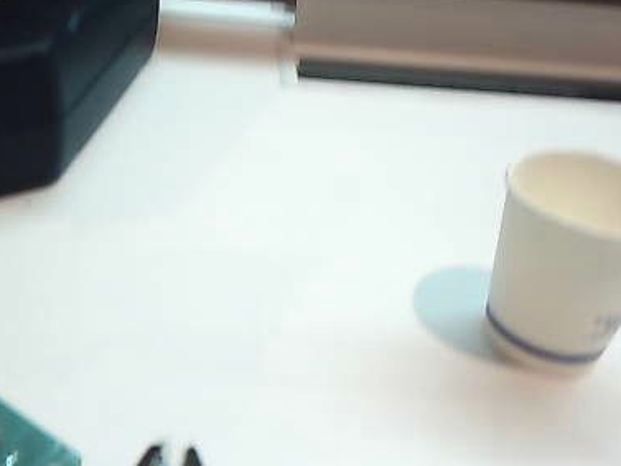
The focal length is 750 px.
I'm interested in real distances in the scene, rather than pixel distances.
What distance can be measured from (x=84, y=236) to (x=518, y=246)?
0.216 metres

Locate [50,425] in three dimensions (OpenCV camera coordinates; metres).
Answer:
(-0.101, 0.074, 0.288)

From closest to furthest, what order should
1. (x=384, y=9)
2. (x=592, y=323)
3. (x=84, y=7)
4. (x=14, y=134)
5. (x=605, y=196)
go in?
1. (x=592, y=323)
2. (x=605, y=196)
3. (x=14, y=134)
4. (x=84, y=7)
5. (x=384, y=9)

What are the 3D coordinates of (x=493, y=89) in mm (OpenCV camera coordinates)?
(151, -120, 632)

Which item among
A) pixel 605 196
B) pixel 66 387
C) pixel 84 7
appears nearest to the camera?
pixel 66 387

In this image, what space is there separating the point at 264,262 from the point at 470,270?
0.364 feet

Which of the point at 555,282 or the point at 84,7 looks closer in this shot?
the point at 555,282

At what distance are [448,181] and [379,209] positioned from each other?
6.6 centimetres

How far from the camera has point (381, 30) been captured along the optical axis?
0.673 meters

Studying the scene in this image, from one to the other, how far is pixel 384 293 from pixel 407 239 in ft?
0.182

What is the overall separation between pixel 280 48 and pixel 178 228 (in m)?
0.298

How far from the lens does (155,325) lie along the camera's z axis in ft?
1.124

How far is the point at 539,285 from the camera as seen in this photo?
0.326 m

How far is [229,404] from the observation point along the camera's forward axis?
311mm

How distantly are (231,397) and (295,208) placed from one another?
0.154m

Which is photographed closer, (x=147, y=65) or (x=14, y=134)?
(x=14, y=134)

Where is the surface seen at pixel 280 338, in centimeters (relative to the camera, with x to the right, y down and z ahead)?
(-1.4, 4.8, 34.7)

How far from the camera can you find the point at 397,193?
472 millimetres

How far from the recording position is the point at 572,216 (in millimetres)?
363

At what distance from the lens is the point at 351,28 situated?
0.670m

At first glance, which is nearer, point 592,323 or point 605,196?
point 592,323

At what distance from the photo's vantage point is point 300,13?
0.660 metres

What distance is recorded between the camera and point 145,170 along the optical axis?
455 mm
